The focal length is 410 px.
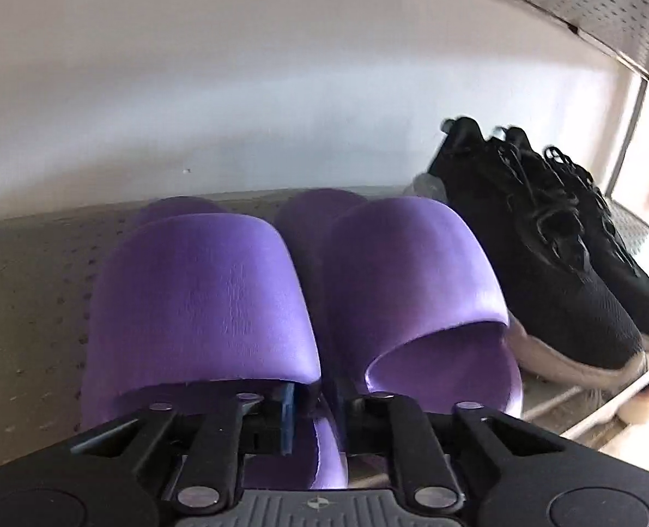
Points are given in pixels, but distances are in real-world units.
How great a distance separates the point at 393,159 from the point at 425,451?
425 mm

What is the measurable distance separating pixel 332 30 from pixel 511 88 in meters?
0.26

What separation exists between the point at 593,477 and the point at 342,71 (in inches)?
16.07

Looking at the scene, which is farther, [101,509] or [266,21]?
[266,21]

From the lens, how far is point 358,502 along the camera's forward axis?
5.3cm

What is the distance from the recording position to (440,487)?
0.06 m

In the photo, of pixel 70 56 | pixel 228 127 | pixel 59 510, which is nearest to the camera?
pixel 59 510

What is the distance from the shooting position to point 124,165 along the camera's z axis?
344mm

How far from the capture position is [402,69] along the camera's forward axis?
407 millimetres

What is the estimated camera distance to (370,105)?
41.6 cm

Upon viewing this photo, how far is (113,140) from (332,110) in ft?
0.72

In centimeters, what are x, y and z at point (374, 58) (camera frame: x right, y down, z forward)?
(5.3, -21.7, 39.0)

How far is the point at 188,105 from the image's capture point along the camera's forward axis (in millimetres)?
344

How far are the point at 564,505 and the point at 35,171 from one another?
42.5cm

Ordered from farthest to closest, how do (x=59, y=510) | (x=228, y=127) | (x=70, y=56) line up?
1. (x=228, y=127)
2. (x=70, y=56)
3. (x=59, y=510)

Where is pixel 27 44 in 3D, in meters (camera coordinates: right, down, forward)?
(-0.261, -0.197, 0.249)

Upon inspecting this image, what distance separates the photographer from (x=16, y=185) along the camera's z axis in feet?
0.99

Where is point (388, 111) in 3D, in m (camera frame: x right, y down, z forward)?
(0.071, -0.168, 0.427)

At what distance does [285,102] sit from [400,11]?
0.16 meters

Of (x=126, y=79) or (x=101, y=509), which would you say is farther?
(x=126, y=79)

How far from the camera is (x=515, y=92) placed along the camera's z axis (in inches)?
18.35

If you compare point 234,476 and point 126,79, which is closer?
point 234,476

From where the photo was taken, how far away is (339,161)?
43.5 centimetres
